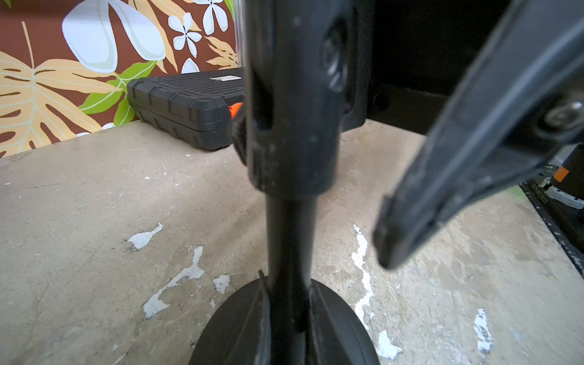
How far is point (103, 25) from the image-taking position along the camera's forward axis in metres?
0.40

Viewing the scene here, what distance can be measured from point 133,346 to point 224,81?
0.43m

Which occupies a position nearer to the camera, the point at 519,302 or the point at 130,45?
the point at 519,302

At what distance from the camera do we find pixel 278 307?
2.66 inches

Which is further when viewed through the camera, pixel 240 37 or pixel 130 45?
pixel 240 37

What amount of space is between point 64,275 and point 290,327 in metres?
0.21

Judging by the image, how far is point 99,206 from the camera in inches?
9.27

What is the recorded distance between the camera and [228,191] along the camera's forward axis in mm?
266

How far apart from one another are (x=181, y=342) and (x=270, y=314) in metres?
0.11

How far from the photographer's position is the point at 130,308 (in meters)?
0.15

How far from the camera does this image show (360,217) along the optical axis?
0.24 meters

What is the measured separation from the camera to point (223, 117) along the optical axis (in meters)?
0.33

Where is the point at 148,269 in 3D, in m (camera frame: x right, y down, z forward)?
(-0.122, 0.073, 0.176)

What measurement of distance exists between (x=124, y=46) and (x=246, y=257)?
52.7cm

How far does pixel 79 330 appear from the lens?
13.9 cm

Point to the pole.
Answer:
[290, 240]

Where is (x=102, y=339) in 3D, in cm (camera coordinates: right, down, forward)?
(-12.5, 10.0, 13.5)

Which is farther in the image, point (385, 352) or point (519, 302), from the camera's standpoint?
point (519, 302)
